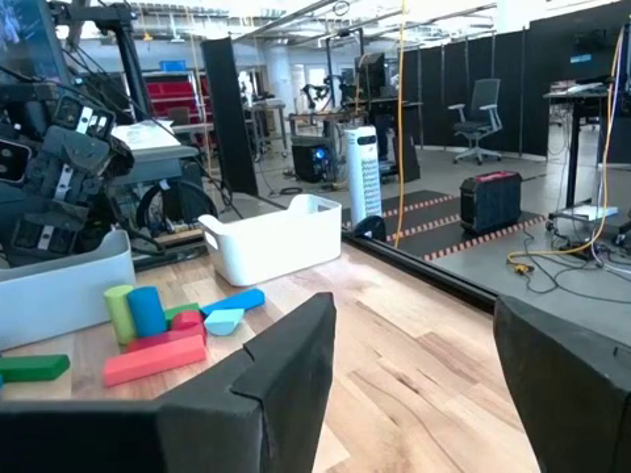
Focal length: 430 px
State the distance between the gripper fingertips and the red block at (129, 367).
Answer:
39.9 cm.
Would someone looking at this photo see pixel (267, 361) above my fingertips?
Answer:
No.
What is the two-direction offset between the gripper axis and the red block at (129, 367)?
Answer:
Left by 24.8 cm and down by 20.2 cm.
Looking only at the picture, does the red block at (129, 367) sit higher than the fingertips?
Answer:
No.
